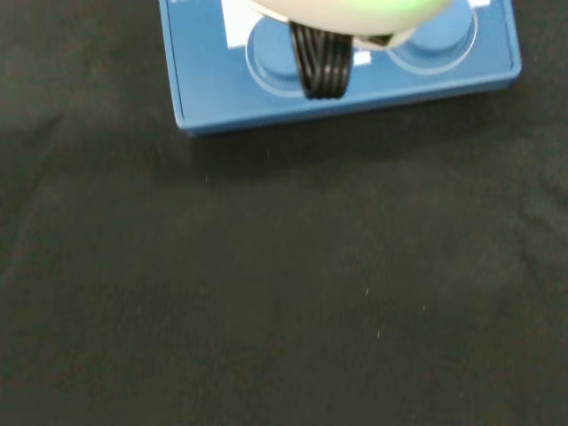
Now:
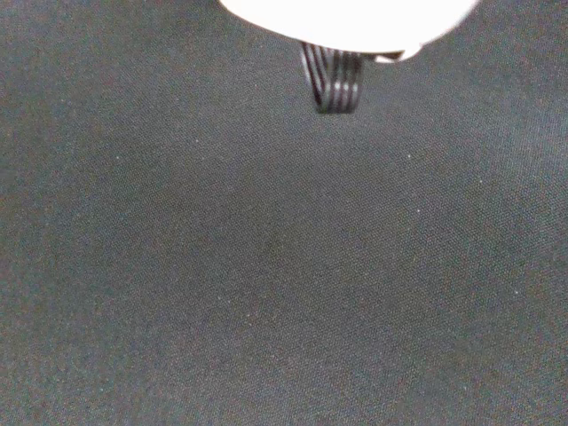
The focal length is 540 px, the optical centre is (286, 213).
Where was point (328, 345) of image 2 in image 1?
out of view
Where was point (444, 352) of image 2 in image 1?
out of view
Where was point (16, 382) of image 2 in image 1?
out of view
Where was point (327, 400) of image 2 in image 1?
out of view
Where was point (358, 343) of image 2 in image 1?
out of view
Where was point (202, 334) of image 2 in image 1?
out of view
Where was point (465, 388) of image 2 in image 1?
out of view
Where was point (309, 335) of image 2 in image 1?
out of view
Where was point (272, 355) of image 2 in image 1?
out of view
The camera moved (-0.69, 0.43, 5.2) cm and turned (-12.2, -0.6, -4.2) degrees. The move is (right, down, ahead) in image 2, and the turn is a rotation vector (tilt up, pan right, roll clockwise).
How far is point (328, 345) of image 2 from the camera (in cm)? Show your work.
In image 1: out of view, so can't triangulate
Depth ~ 17.1 cm
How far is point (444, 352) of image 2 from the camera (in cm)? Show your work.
In image 1: out of view, so can't triangulate
Depth ~ 16.8 cm
